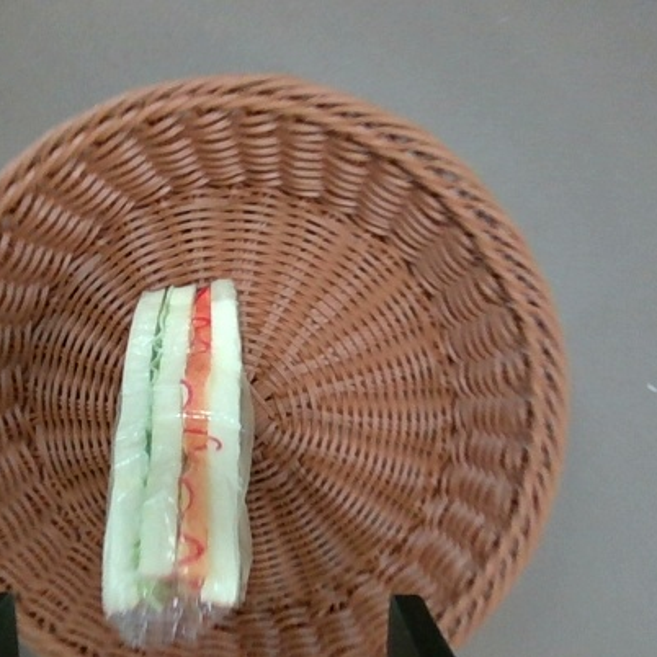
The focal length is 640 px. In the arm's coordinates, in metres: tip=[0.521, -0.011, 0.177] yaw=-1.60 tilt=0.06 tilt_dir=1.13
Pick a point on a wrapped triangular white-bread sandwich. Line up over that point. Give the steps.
Wrapped triangular white-bread sandwich: at (180, 461)
Going straight down, the gripper lands at: (230, 517)
Gap right in the image ~ -0.020 m
Gap up in the image ~ 0.018 m
Image right, in the arm's axes = (cos(yaw), sin(yaw)) = (cos(-1.60), sin(-1.60)) = (-0.029, -1.000)
Image up, in the arm's axes = (-sin(yaw), cos(yaw)) = (1.000, -0.029)
Move = gap right * image right + gap up * image up = -0.020 * (-0.029, -1.000) + 0.018 * (1.000, -0.029) = (0.019, 0.019) m
Goal = tip + move = (0.521, -0.011) + (0.019, 0.019) = (0.540, 0.008) m
Distance to move = sqrt(0.019**2 + 0.019**2) = 0.027 m
Lined up already (within 0.02 m)? 0.027 >= 0.02, so no
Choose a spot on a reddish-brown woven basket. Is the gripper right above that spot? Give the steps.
Reddish-brown woven basket: at (414, 293)
Going straight down, the gripper lands at: (230, 517)
Gap right in the image ~ 0.083 m
Gap up in the image ~ 0.083 m
Image right, in the arm's axes = (cos(yaw), sin(yaw)) = (cos(-1.60), sin(-1.60)) = (-0.029, -1.000)
Image up, in the arm's axes = (-sin(yaw), cos(yaw)) = (1.000, -0.029)
Move = gap right * image right + gap up * image up = 0.083 * (-0.029, -1.000) + 0.083 * (1.000, -0.029) = (0.081, -0.085) m
Goal = tip + move = (0.521, -0.011) + (0.081, -0.085) = (0.602, -0.096) m
Distance to move = sqrt(0.081**2 + (-0.085)**2) = 0.117 m
Lined up (within 0.02 m)? 0.117 >= 0.02, so no
